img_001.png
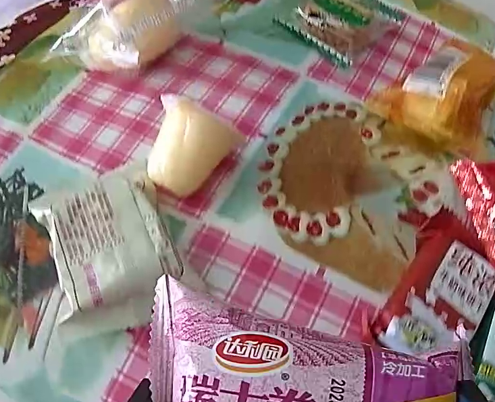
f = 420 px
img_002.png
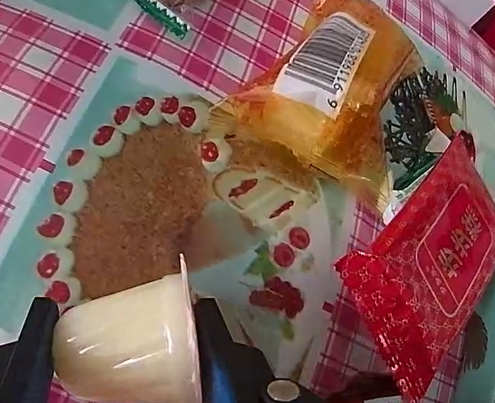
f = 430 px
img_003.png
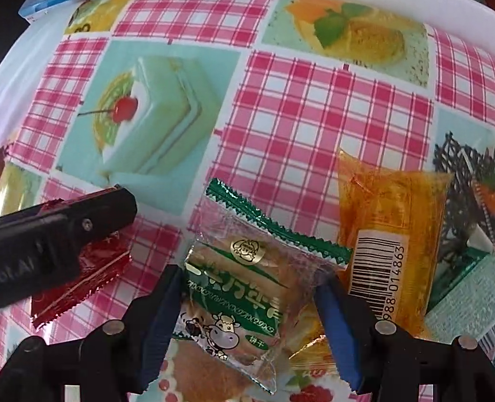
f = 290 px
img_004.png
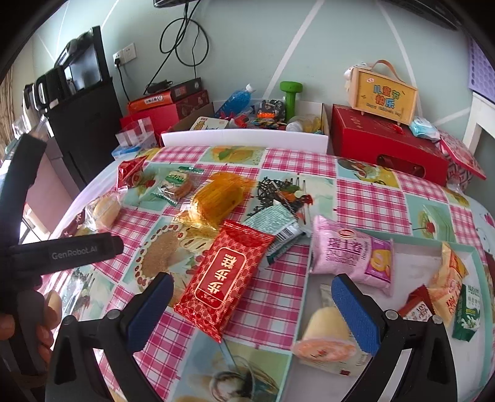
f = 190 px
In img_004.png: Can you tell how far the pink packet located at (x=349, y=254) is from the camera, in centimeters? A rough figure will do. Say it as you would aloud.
Sixteen centimetres
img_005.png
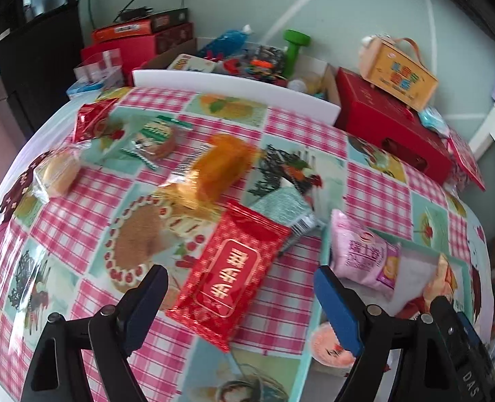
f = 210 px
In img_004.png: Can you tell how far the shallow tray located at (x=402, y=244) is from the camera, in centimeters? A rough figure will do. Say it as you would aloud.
Eighteen centimetres
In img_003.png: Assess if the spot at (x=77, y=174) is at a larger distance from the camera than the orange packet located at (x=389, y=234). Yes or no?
Yes
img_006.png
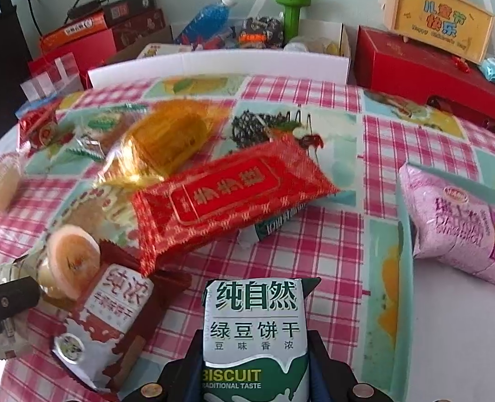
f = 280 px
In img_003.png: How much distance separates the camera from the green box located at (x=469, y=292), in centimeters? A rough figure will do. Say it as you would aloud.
Eleven centimetres
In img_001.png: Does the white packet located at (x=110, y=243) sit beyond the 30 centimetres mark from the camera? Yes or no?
No
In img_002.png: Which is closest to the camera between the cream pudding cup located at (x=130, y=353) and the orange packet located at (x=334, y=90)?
The cream pudding cup
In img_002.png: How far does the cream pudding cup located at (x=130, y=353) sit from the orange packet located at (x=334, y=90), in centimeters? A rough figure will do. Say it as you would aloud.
Eleven centimetres
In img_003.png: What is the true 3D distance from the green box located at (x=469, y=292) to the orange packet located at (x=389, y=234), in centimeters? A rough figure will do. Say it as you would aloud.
Six centimetres
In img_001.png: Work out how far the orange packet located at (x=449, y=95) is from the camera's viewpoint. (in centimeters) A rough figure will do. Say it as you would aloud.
Twenty-one centimetres
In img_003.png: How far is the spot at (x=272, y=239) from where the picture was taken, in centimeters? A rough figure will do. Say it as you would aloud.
Ten centimetres
